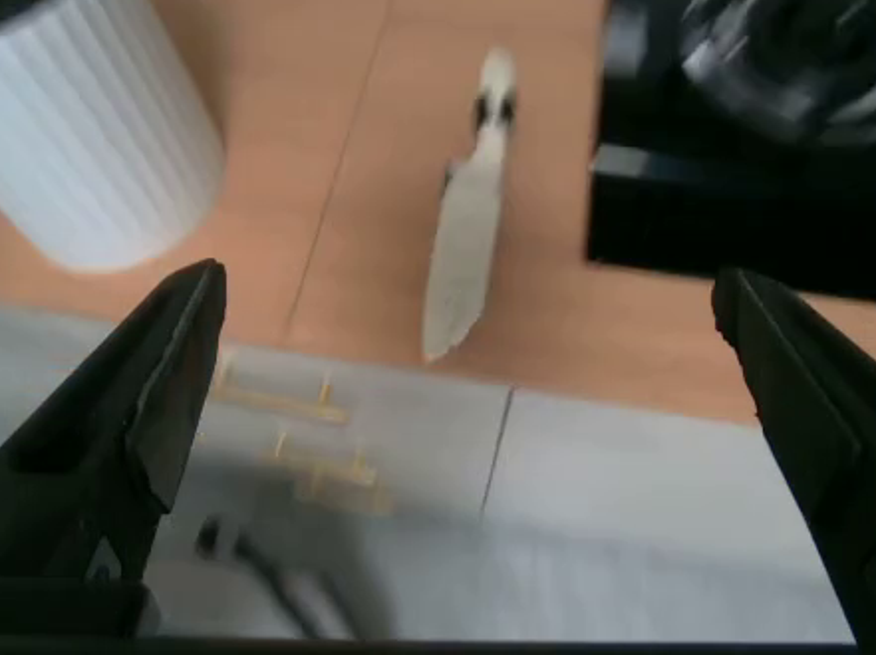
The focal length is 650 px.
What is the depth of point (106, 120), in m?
0.36
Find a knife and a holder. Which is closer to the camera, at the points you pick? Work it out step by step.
Knife: pixel (465, 239), depth ≈ 46.2 cm
Holder: pixel (20, 102), depth ≈ 31.6 cm
Comparison: 31.6 < 46.2
Answer: holder
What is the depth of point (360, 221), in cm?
48.4
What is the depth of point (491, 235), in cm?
45.8
